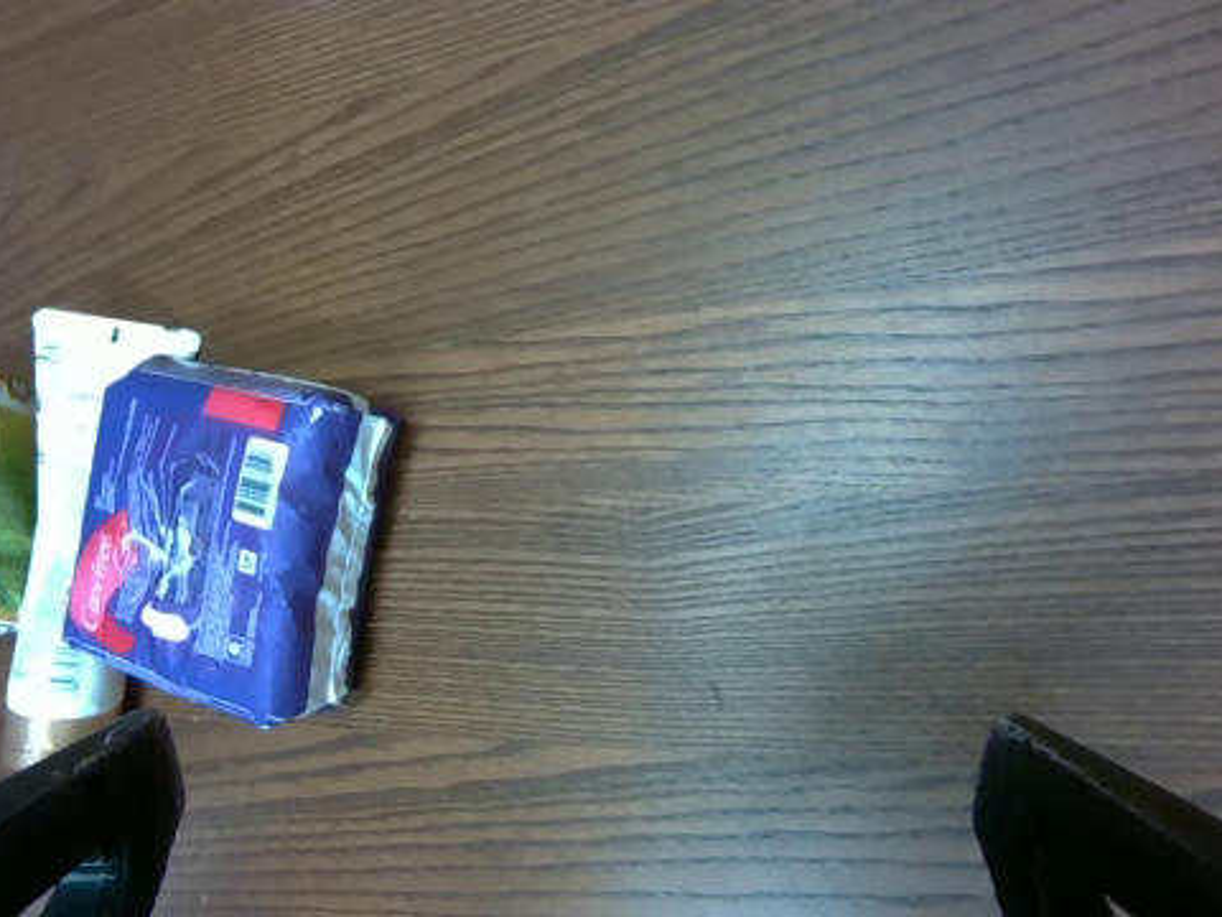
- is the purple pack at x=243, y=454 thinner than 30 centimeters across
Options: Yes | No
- Yes
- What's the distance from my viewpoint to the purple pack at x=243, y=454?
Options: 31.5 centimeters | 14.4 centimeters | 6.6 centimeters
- 31.5 centimeters
